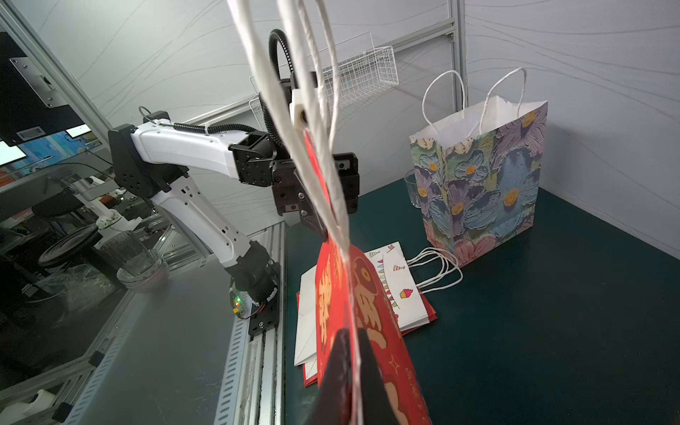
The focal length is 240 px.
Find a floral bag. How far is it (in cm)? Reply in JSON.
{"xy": [478, 152], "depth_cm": 41.0}
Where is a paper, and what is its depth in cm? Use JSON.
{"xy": [305, 337], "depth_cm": 48.7}
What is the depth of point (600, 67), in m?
0.451
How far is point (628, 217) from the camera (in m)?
0.480
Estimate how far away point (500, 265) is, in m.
0.509
